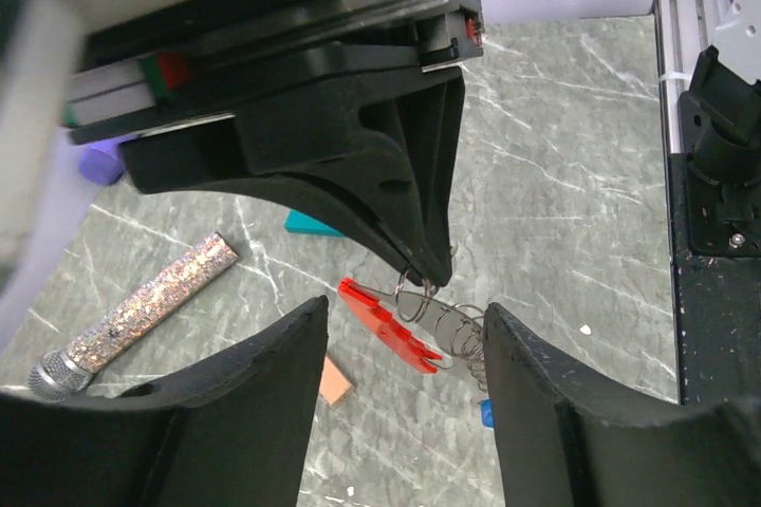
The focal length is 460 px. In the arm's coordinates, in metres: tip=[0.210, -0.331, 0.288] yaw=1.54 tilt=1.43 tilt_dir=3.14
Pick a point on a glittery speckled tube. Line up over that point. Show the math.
Glittery speckled tube: pixel (205, 261)
Spot straight below the gripper: (405, 309)
Gap right in the image ≈ -0.282 m
Gap up in the image ≈ 0.180 m
Image right, in the arm's axes = (cos(yaw), sin(yaw)) = (cos(1.54), sin(1.54)) = (0.031, 1.000)
Image up, in the arm's axes = (-sin(yaw), cos(yaw)) = (-1.000, 0.031)
Move = gap right × image right + gap up × image up = -0.282 × (0.031, 1.000) + 0.180 × (-1.000, 0.031) = (-0.189, -0.276) m
Goal = tip + move = (0.210, -0.331) + (-0.189, -0.276) = (0.021, -0.607) m
Distance to move = √((-0.189)² + (-0.276)²) = 0.335 m
Already lined up (within 0.02 m)? 0.335 ≥ 0.02, so no
